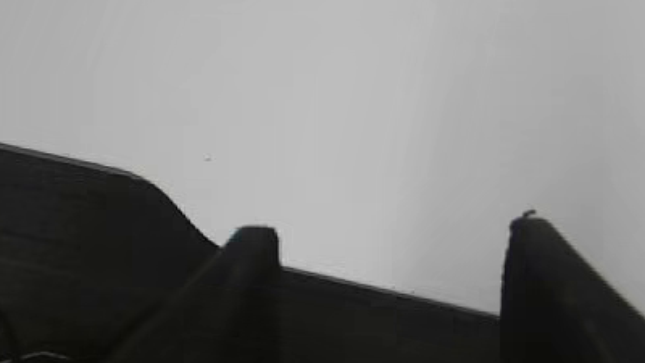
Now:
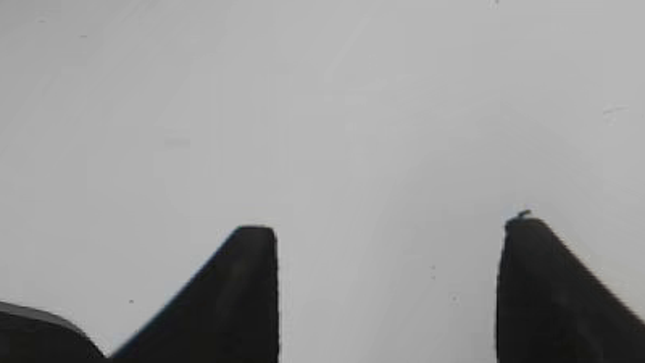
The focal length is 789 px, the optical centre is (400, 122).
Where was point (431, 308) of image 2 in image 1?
[499, 176]
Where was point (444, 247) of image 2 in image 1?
[513, 115]
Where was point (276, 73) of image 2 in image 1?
out of view
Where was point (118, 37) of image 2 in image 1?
out of view
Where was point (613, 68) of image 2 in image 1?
out of view
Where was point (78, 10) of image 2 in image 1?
out of view
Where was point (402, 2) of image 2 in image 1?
out of view
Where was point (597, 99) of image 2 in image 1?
out of view
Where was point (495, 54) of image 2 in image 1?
out of view
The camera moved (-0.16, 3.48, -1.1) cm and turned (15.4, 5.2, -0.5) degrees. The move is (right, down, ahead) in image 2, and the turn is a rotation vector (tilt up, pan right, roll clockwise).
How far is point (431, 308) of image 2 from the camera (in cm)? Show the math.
In image 1: (499, 176)
Lens distortion: small
Without the rotation = (499, 176) rotated by (-15.4, -5.2, 0.5) degrees = (429, 398)
Parallax in y = 398 − 308 = 90 px
Pixels from centre = 398 − 122 = 276 px
Depth = (focal length × move down − pixels from centre × move ahead) ÷ parallax = (789 × 3.48 − 276 × (-1.1)) ÷ 90 = (2745.72 − (-303.6)) ÷ 90 = 3049.32 ÷ 90 = 33.9 cm
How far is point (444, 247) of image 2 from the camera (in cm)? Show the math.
In image 1: (513, 115)
Lens distortion: small
Without the rotation = (513, 115) rotated by (-15.4, -5.2, 0.5) degrees = (442, 332)
Parallax in y = 332 − 247 = 85 px
Pixels from centre = 332 − 122 = 210 px
Depth = (focal length × move down − pixels from centre × move ahead) ÷ parallax = (789 × 3.48 − 210 × (-1.1)) ÷ 85 = (2745.72 − (-231)) ÷ 85 = 2976.72 ÷ 85 = 35.0 cm
